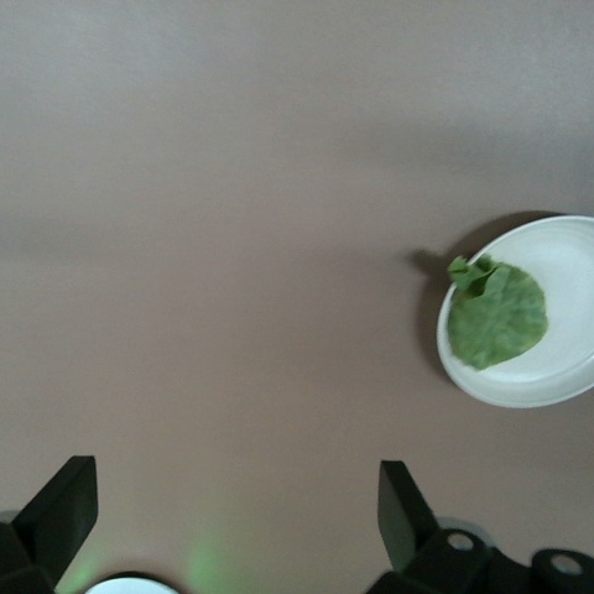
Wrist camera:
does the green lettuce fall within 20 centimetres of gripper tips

no

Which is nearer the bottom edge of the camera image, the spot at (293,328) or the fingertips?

the fingertips

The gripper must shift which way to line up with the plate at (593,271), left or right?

right

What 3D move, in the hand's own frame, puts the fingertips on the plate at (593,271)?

31.6 centimetres right, 6.6 centimetres up, 29.2 centimetres forward

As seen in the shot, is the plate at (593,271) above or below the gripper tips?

above

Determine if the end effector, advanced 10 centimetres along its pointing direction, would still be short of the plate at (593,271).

yes

